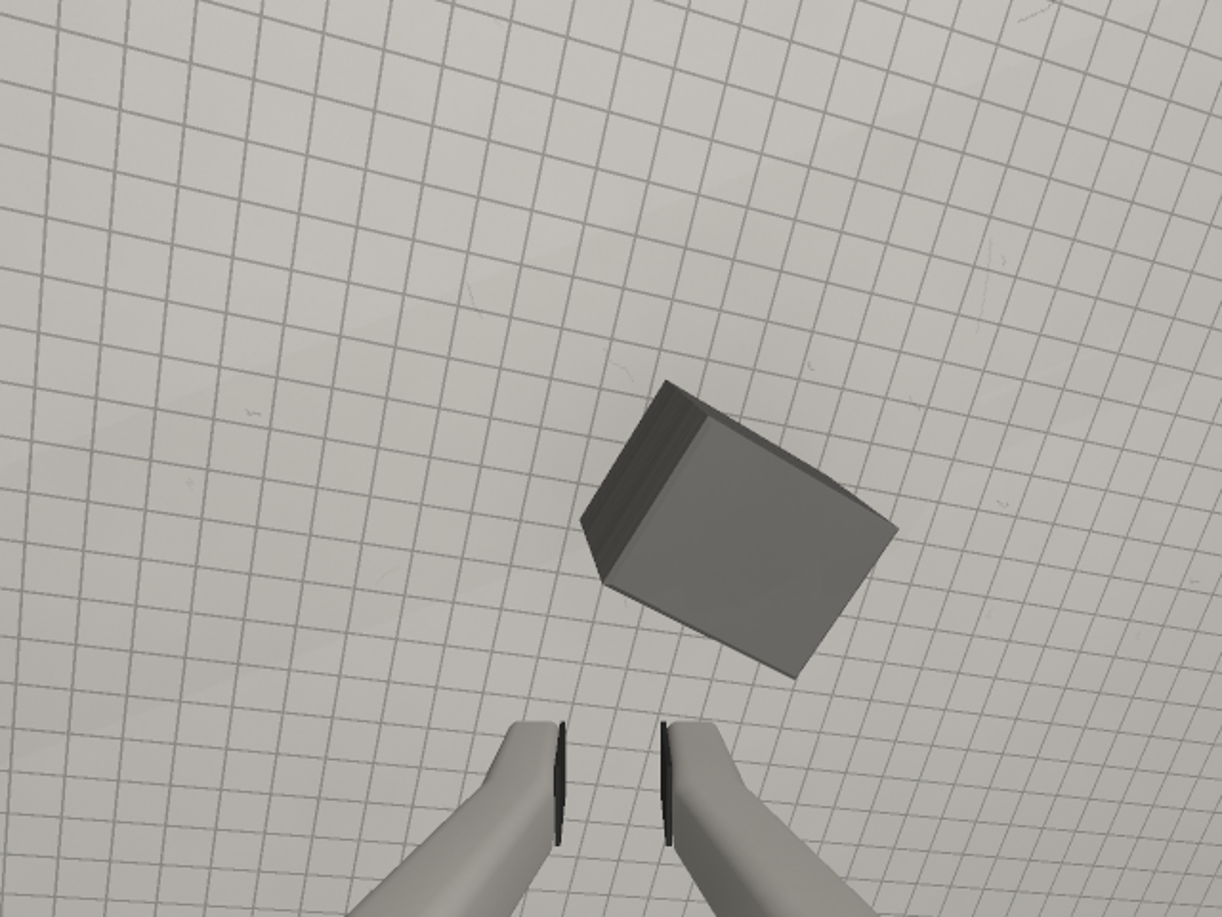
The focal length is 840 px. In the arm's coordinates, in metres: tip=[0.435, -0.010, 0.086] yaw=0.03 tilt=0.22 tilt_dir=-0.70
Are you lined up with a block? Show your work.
Block: at (730, 533)
Spot straight below the gripper: (562, 564)
Offset right in the image ≈ 0.031 m
Offset up in the image ≈ 0.022 m
Image right, in the arm's axes = (cos(yaw), sin(yaw)) = (cos(0.03), sin(0.03)) = (1.000, 0.030)
Image up, in the arm's axes = (-sin(yaw), cos(yaw)) = (-0.030, 1.000)
Move = offset right × image right + offset up × image up = 0.031 × (1.000, 0.030) + 0.022 × (-0.030, 1.000) = (0.030, 0.023) m
New position = tip + move = (0.435, -0.010) + (0.030, 0.023) = (0.465, 0.013) m
Length of the move = √(0.030² + 0.023²) = 0.038 m
Lined up (within 0.02 m)? 0.038 ≥ 0.02, so no
